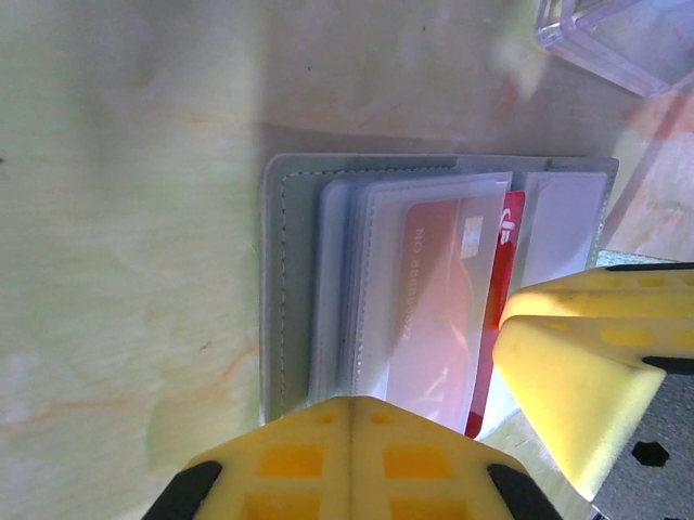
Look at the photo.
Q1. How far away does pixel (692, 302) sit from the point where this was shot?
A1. The depth is 11.1 centimeters.

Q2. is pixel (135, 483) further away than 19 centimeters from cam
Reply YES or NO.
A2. NO

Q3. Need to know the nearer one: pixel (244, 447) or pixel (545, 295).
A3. Pixel (244, 447) is nearer the lens.

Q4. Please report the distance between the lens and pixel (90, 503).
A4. 7.6 centimeters.

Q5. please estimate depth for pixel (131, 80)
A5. Depth: 6.2 centimeters.

